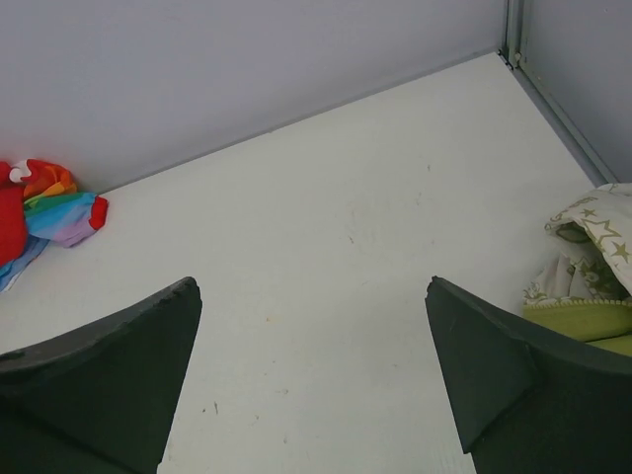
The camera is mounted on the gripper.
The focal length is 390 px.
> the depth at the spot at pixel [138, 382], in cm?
9.7 centimetres
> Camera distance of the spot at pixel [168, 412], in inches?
4.6 inches
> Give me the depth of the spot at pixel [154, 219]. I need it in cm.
67.9 centimetres
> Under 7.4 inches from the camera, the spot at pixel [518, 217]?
no
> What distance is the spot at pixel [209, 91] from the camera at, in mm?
659 millimetres
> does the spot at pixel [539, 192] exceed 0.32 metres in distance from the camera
yes
